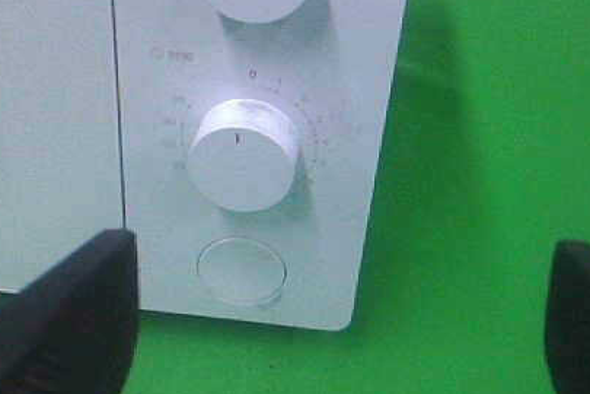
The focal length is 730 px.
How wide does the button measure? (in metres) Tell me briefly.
I'd estimate 0.035 meters.

